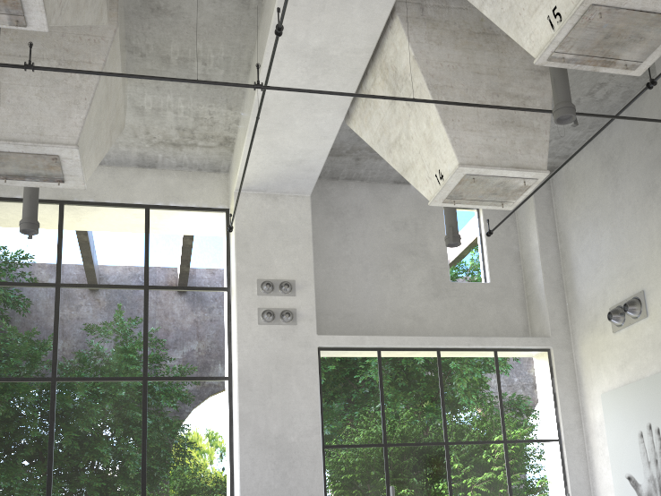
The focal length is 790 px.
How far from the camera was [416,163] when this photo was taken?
1063 centimetres

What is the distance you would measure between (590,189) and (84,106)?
30.8 ft

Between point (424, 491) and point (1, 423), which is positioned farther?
point (424, 491)

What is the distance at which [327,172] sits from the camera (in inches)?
616

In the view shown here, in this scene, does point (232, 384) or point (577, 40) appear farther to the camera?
point (232, 384)

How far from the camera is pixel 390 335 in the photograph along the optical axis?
15.0 metres

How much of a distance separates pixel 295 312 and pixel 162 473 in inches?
616

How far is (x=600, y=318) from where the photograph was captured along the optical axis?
14.0 m

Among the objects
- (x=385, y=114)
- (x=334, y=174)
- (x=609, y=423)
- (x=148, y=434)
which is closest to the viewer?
(x=385, y=114)

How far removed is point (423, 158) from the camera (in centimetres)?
1041

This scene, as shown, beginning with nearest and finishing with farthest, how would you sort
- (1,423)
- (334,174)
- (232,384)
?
(232,384), (334,174), (1,423)

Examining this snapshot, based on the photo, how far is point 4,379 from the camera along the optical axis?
13.2m

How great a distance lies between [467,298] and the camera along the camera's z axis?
1562 cm

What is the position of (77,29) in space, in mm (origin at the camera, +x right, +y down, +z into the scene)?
(-2844, -2444, 9330)

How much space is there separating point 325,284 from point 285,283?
4.44 feet

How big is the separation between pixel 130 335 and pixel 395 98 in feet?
76.2

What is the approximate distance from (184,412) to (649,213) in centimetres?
2227

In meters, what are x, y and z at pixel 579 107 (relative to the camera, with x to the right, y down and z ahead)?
(4.32, -2.41, 13.77)

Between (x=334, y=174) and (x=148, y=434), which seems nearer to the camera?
(x=334, y=174)

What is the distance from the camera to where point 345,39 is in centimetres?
1053

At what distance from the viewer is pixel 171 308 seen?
3349 cm

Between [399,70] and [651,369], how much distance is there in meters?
6.34

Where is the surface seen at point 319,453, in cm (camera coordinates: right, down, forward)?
(-19, 348, 1307)
